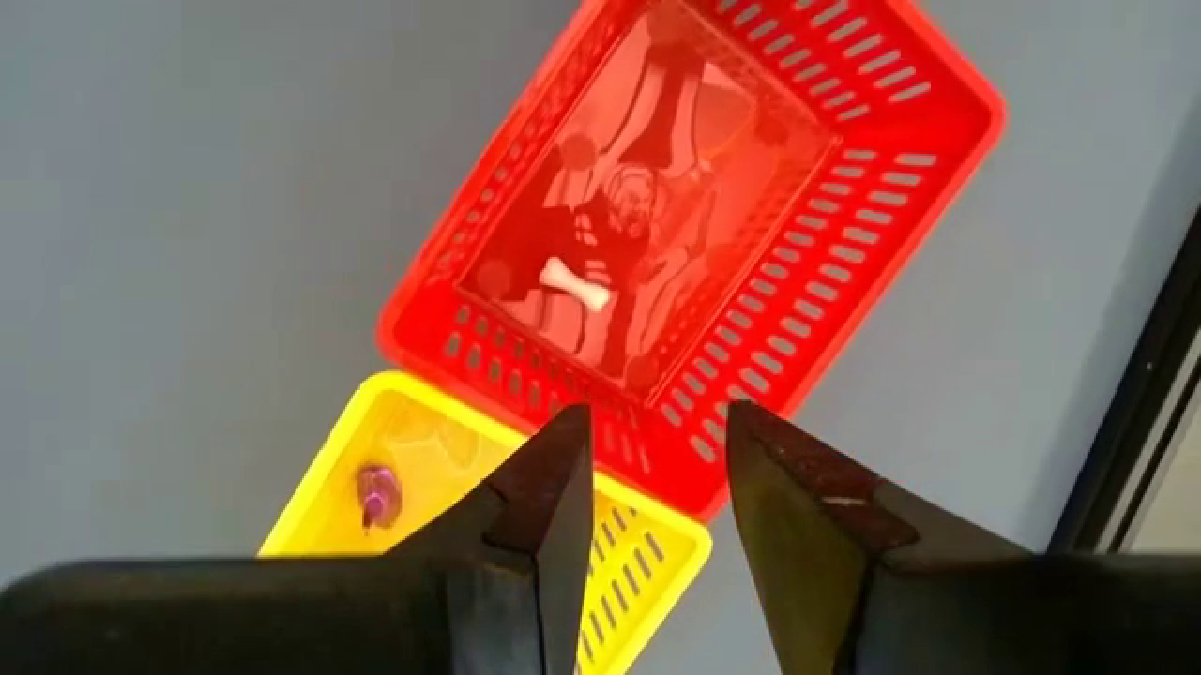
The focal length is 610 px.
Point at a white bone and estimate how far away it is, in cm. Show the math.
Position in the image: (571, 284)
Edge pixels: (545, 267), (606, 305)
Size in the image = sqrt((606 - 545)^2 + (305 - 267)^2) = 72 px
Real size ≈ 2.5 cm
Distance = focal length * real size / size in the image = 610 * 2.5 / 72 = 21.2 cm
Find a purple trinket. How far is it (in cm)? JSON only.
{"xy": [378, 495], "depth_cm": 21.5}
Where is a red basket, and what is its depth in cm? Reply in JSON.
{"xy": [695, 244], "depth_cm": 21.9}
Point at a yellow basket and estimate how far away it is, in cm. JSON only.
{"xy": [425, 479], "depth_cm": 22.1}
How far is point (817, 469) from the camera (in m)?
0.077
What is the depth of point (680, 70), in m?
0.203
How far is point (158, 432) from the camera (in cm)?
20.2
